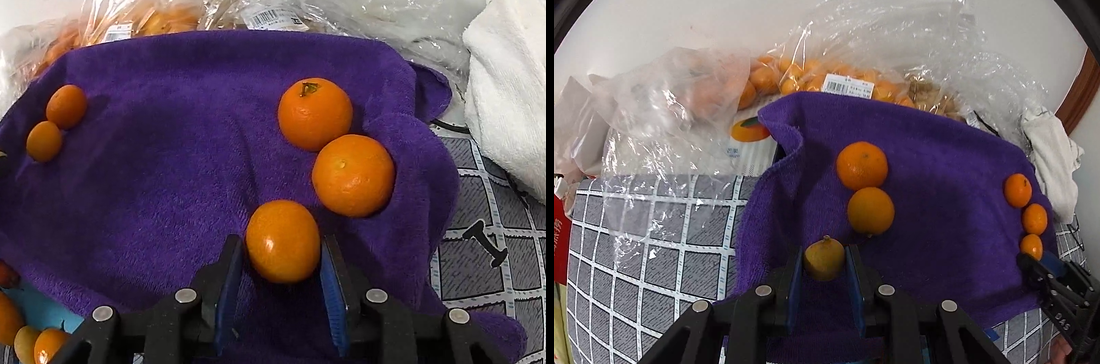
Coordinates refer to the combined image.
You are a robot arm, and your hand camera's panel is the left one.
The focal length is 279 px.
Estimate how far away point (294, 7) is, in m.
0.208
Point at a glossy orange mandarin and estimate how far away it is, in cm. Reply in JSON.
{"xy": [283, 241], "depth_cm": 9.7}
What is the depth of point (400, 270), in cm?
9.7
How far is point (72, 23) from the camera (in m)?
0.274
